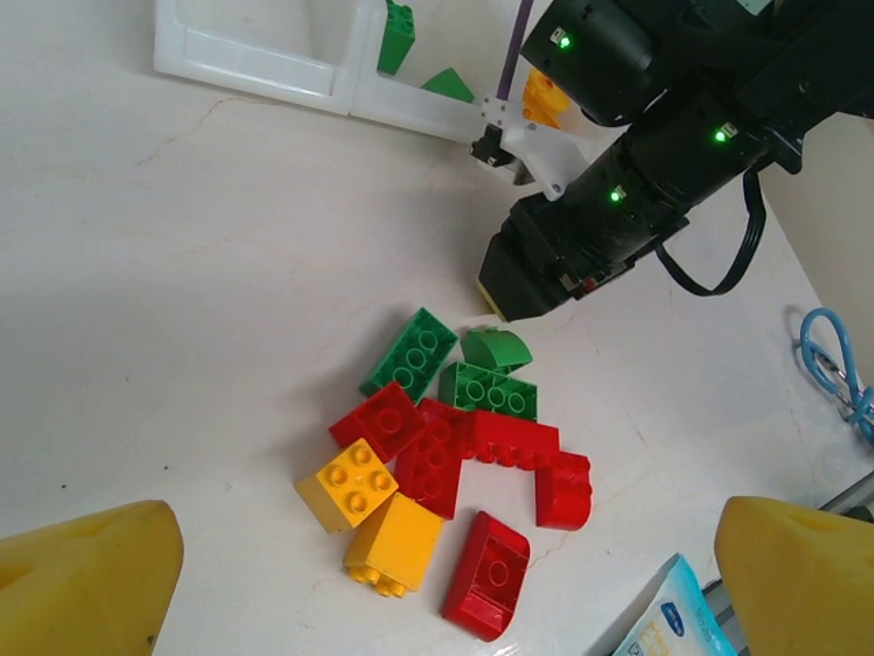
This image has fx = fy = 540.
1. In a depth map from this camera where larger values mean farther, would the yellow lego located at (353, 484) have a larger value than the green brick located at (399, 37)?
No.
2. If the photo were flipped upside down, which of the yellow lego located at (353, 484) or the green lego located at (414, 361) would end up nearer the top edge?
The yellow lego.
3. Discarding the one that sits higher in the picture, which of the green brick located at (399, 37) or the green lego located at (414, 361) is kept?
The green lego.
